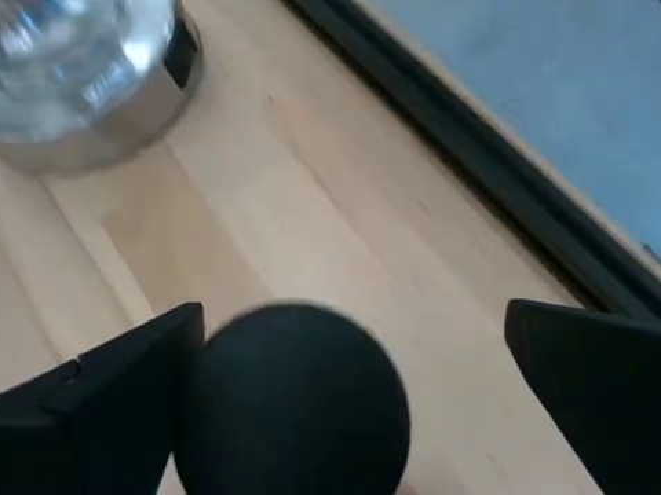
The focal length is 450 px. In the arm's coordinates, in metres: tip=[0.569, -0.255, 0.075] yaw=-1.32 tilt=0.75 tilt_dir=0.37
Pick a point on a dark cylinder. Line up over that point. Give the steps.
Dark cylinder: at (289, 400)
Going straight down, the gripper lands at: (362, 321)
Offset right in the image ≈ -0.013 m
Offset up in the image ≈ -0.019 m
Image right, in the arm's axes = (cos(yaw), sin(yaw)) = (cos(-1.32), sin(-1.32)) = (0.248, -0.969)
Image up, in the arm's axes = (-sin(yaw), cos(yaw)) = (0.969, 0.248)
Move = offset right · image right + offset up · image up = -0.013 · (0.248, -0.969) + (-0.019) · (0.969, 0.248) = (-0.022, 0.008) m
New position = tip + move = (0.569, -0.255) + (-0.022, 0.008) = (0.547, -0.247) m
Distance to move = √((-0.022)² + 0.008²) = 0.023 m
Lined up to begin with (within 0.02 m)? 0.023 ≥ 0.02, so no
